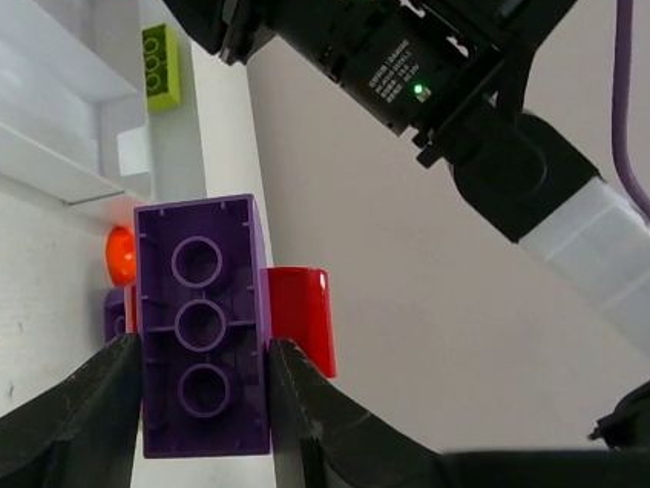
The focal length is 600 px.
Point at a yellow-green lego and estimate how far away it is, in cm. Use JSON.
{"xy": [161, 52], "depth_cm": 47.8}
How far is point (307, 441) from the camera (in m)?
0.084
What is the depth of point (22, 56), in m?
0.334
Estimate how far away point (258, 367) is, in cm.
14.8
